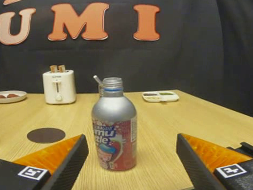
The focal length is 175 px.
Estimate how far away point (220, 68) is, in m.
1.014
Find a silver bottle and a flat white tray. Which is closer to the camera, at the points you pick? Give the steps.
Silver bottle: at (115, 127), depth ≈ 23.6 cm
Flat white tray: at (160, 96), depth ≈ 78.8 cm
Comparison: 23.6 < 78.8
Closer to the camera: silver bottle
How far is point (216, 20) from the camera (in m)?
0.995
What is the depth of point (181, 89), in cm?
105.4
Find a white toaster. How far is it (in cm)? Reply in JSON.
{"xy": [59, 87], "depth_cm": 69.3}
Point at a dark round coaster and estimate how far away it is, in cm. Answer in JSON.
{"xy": [46, 135], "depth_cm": 39.5}
